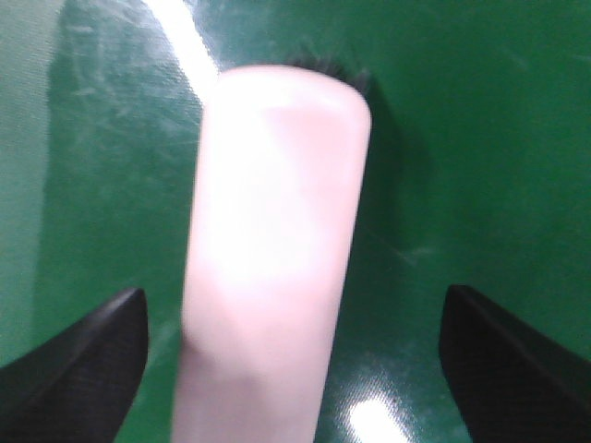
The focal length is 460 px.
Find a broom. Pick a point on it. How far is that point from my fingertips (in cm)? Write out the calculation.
Where the fingertips would meet: at (295, 322), depth ≈ 12.0 cm
Broom: at (272, 259), depth ≈ 10.5 cm
Forward = object depth - fingertip depth = 10.5 - 12.0 = -1.5 cm
Right of the fingertips ≈ -0.5 cm
Down from the fingertips ≈ -1.8 cm
Total distance = √(forward² + right² + down²) = √((-1.5)² + (-0.5)² + (-1.8)²) = 2.4 cm
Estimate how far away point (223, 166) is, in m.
0.101
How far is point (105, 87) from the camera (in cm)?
15.6
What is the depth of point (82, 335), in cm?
9.1
